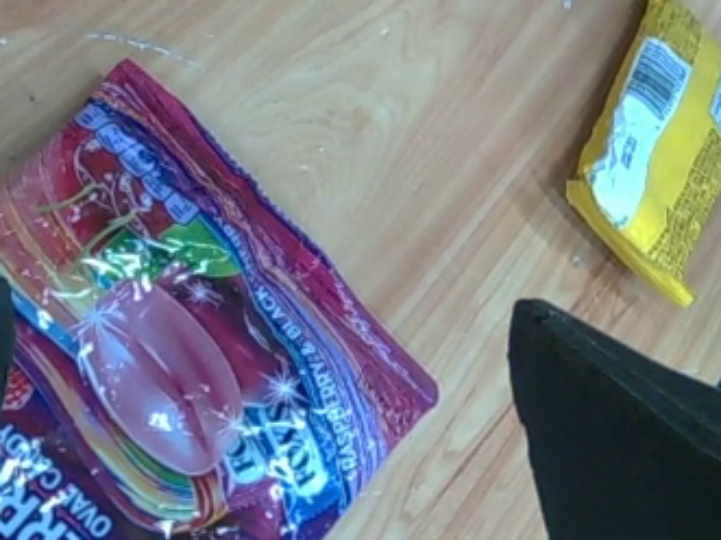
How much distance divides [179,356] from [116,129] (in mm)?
61

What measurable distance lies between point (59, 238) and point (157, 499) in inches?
2.68

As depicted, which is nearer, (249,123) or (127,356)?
(127,356)

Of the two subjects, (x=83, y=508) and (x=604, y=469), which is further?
(x=83, y=508)

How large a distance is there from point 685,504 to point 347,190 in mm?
189

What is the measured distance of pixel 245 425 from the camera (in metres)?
0.221

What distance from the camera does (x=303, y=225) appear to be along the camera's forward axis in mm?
262

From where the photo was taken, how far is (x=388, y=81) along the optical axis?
286mm

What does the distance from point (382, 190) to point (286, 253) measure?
54 millimetres

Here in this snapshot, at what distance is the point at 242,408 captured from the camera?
0.724ft

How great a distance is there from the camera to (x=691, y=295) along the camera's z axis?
0.317 meters

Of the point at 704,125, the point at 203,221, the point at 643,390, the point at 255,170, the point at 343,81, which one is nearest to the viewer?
the point at 643,390

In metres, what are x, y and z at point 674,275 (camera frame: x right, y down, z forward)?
(0.109, 0.001, 0.314)

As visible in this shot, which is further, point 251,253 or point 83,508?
point 251,253

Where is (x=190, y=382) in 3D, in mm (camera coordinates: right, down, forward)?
(-43, 28, 215)

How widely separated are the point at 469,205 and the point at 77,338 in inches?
5.79

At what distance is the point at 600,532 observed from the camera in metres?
0.116

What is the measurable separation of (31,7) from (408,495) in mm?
183

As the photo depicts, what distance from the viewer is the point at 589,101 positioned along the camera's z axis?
0.334 metres

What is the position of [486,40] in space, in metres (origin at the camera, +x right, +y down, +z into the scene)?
(0.045, -0.084, 0.311)

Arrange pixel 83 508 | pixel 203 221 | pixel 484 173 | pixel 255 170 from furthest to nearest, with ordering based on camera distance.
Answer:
pixel 484 173 → pixel 255 170 → pixel 203 221 → pixel 83 508

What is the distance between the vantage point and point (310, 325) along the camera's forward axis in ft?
0.774

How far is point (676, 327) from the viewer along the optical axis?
339 millimetres
